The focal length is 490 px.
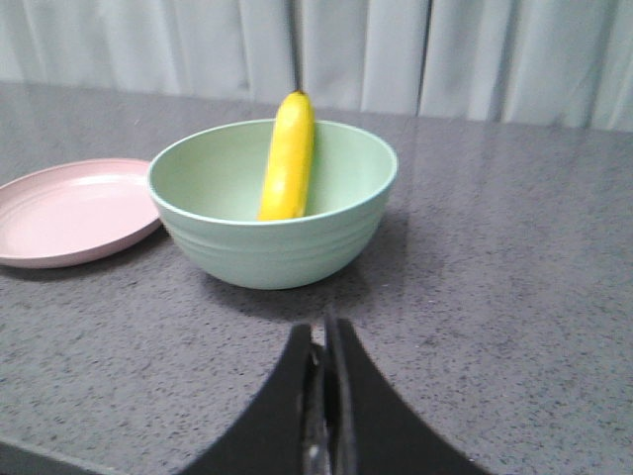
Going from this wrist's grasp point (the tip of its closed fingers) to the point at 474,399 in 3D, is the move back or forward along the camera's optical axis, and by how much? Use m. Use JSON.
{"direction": "forward", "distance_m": 0.189}

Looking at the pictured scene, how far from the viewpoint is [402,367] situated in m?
0.33

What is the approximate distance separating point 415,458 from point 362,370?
0.086 ft

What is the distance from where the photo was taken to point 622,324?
0.36 m

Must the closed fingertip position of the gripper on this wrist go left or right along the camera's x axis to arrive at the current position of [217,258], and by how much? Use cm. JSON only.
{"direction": "left", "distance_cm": 7.0}

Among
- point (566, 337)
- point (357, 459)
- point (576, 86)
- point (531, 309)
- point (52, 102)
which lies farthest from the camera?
point (52, 102)

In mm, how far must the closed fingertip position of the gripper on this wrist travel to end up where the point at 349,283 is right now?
294

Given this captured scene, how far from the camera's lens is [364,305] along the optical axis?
38.3 centimetres

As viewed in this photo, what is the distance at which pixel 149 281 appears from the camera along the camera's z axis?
1.368 feet

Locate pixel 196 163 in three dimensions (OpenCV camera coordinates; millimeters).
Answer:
(-107, -57, 444)

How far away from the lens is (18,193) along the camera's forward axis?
20.67 inches

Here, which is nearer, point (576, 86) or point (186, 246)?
point (186, 246)

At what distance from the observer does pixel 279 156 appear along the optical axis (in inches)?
16.93

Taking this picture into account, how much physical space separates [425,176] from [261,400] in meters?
0.53

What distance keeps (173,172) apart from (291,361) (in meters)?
0.35

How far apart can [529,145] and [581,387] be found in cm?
41.9

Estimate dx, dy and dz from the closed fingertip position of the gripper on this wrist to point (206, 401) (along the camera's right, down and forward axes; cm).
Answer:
(-7.1, 7.8, 19.2)

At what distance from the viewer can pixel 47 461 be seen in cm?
28.1

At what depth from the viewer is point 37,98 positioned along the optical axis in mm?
880

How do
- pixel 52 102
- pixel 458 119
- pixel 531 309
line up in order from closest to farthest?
pixel 531 309
pixel 458 119
pixel 52 102

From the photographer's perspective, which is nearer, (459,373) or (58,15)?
(459,373)

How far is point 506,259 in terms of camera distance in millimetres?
434

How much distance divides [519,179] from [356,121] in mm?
274

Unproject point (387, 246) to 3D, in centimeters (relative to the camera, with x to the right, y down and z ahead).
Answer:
(6.9, 2.0, 45.4)

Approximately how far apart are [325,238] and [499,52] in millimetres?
502

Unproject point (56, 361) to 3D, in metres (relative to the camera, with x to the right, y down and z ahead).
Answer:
(-0.178, 0.094, 0.341)

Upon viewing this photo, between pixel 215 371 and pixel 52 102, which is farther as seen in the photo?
pixel 52 102
